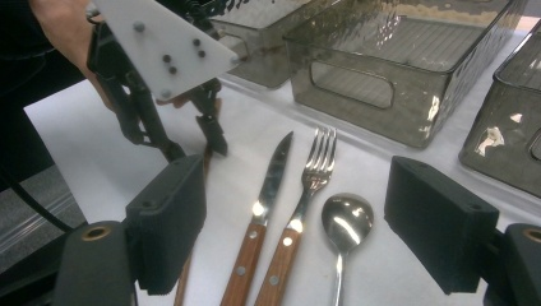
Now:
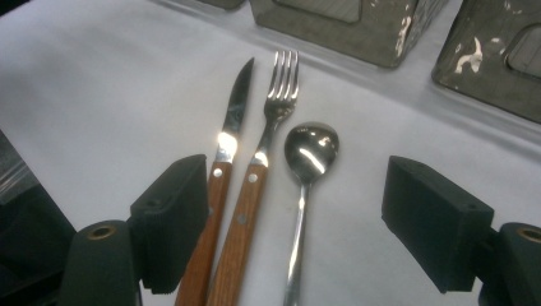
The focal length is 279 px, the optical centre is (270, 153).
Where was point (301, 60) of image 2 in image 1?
[338, 136]
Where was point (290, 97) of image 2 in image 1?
[326, 169]
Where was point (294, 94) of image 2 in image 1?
[330, 167]
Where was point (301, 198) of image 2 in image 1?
[338, 266]
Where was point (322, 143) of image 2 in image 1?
[355, 213]
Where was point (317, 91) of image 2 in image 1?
[350, 164]
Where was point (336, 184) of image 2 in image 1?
[372, 255]
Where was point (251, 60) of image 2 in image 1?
[291, 133]
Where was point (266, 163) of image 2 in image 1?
[300, 229]
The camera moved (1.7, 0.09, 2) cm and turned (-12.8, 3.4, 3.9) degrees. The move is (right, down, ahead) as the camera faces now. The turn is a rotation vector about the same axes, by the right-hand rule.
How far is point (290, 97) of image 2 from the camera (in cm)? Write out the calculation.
In image 1: (326, 169)
Lens distortion: small
With the camera's turn undone = (326, 169) rotated by (12.8, -3.4, -3.9) degrees = (308, 103)
Shift in x = 308 - 290 = 18 px
Pixels from centre = 308 - 270 = 38 px
Depth = (focal length · move right - pixels from centre · move ahead) / shift = (279 · 1.7 - 38 · 2) / 18 = (474.3 - 76) / 18 = 398.3 / 18 = 22.1 cm
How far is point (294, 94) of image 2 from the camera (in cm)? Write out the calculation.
In image 1: (330, 167)
Lens distortion: small
With the camera's turn undone = (330, 167) rotated by (12.8, -3.4, -3.9) degrees = (312, 101)
Shift in x = 312 - 294 = 18 px
Pixels from centre = 312 - 270 = 42 px
Depth = (focal length · move right - pixels from centre · move ahead) / shift = (279 · 1.7 - 42 · 2) / 18 = (474.3 - 84) / 18 = 390.3 / 18 = 21.7 cm
